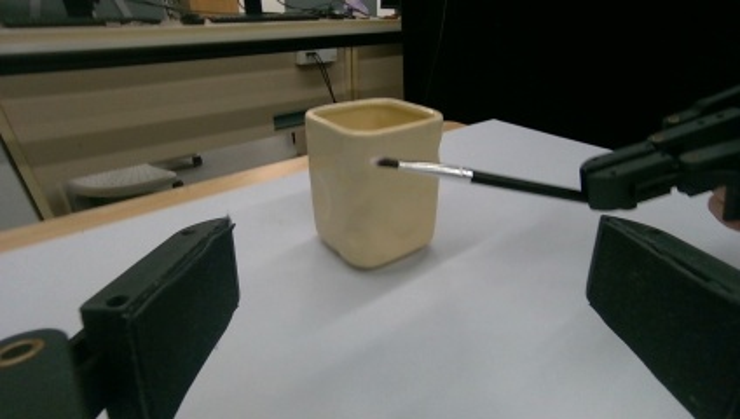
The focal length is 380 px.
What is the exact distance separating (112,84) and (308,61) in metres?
0.658

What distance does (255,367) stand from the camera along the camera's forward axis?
0.701 feet

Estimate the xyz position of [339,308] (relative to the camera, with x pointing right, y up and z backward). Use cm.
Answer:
(-2.1, -6.6, -25.5)

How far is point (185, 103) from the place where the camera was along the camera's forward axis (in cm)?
129.5

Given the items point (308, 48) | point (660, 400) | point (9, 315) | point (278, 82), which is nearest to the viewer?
point (660, 400)

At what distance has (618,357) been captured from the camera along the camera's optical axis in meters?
0.216

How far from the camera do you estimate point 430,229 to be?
11.88 inches

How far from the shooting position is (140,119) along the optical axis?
1238 mm

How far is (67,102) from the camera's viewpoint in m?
1.108

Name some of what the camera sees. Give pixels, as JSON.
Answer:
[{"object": "silver ferrule", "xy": [435, 168]}]

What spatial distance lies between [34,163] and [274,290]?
128.7cm

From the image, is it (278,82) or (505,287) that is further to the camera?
(278,82)

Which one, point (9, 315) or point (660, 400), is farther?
point (9, 315)

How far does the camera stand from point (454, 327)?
23.9cm

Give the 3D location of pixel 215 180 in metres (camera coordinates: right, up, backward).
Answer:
(-0.203, 0.038, -0.493)

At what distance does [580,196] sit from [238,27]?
135.1 centimetres

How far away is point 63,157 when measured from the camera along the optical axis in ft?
3.812

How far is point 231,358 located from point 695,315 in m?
0.218
